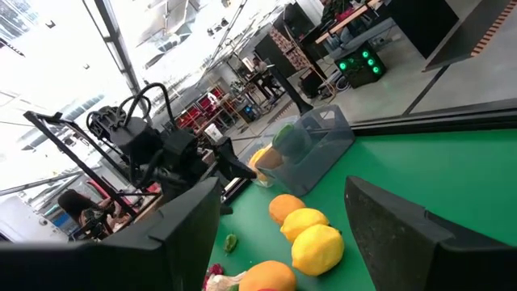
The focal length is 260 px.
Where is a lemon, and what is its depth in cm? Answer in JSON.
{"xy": [318, 246], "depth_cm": 31.2}
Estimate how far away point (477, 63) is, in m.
2.033
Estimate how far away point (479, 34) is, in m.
2.371
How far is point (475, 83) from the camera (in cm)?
184.0
